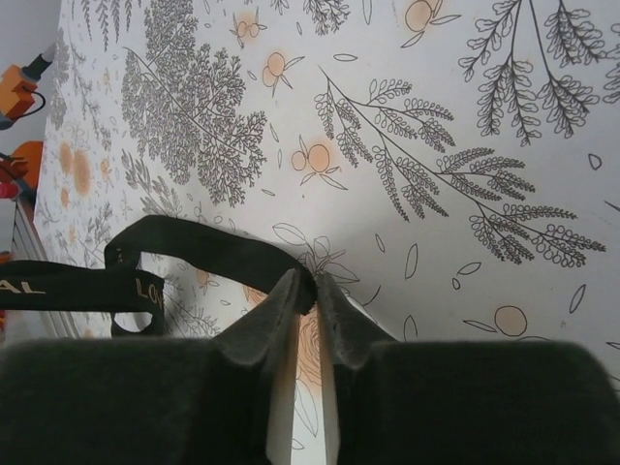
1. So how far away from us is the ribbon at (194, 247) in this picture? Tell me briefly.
0.211 m.
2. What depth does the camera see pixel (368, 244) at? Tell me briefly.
0.143 m.
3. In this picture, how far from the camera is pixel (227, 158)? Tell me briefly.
I'd say 0.194 m.
